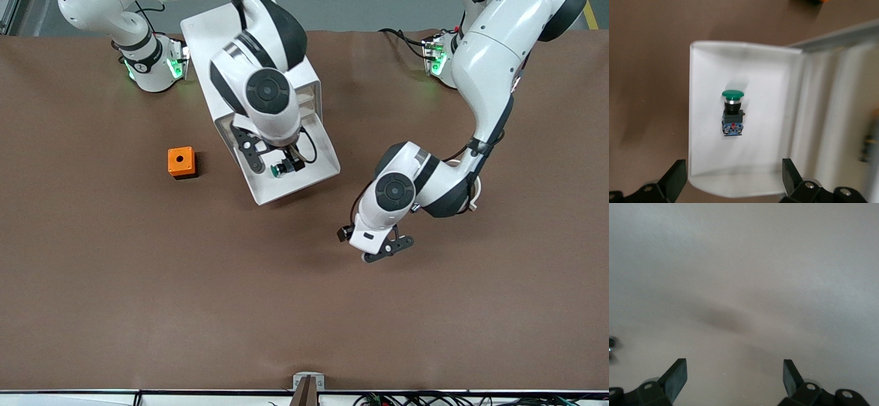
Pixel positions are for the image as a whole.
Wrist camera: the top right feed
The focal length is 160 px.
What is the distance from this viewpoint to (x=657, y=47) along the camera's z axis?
33.1cm

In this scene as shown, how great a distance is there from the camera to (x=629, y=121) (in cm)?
35.5

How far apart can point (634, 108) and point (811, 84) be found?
35.9cm

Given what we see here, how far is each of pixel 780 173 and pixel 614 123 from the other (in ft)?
1.24

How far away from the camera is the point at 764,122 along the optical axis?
34.2cm

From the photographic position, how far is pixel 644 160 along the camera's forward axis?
1.259ft

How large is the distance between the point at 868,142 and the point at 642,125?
427 mm

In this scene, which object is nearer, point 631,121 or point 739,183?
point 739,183

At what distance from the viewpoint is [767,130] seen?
348mm

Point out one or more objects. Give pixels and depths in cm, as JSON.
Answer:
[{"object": "white tray floor", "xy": [706, 139], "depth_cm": 31.6}, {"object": "button", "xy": [733, 106], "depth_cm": 28.0}]

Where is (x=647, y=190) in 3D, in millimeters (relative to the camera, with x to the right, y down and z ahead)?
(-61, 55, 101)

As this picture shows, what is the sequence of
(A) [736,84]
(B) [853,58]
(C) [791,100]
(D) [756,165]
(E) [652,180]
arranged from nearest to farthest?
1. (B) [853,58]
2. (A) [736,84]
3. (C) [791,100]
4. (D) [756,165]
5. (E) [652,180]

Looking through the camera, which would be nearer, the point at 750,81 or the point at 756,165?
the point at 750,81

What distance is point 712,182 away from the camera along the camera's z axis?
0.31 m

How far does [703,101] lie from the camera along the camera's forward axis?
0.30 m

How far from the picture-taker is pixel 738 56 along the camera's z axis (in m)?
0.29

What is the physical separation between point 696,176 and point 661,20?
31.6 cm

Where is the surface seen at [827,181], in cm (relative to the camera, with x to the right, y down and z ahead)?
(13.0, 12.5, 25.4)
